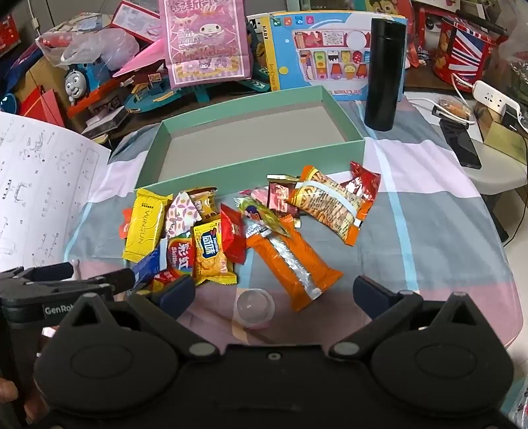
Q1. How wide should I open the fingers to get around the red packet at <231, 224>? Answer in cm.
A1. 3.0 cm.

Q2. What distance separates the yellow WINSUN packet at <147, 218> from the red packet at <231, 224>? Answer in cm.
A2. 14.2 cm.

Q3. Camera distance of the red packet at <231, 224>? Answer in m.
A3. 0.297 m.

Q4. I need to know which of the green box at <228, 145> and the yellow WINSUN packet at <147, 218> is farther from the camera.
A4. The green box.

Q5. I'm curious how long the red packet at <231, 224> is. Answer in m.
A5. 0.070 m.

